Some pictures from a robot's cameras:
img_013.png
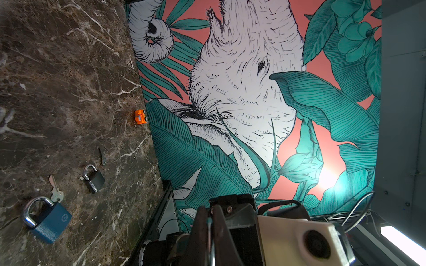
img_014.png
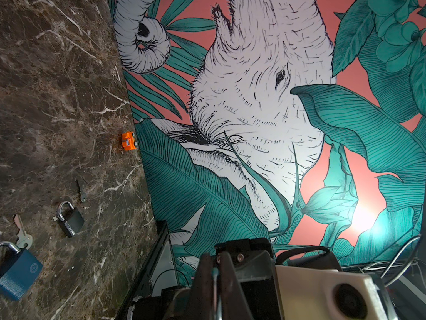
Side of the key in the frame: left.
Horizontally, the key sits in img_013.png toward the left.
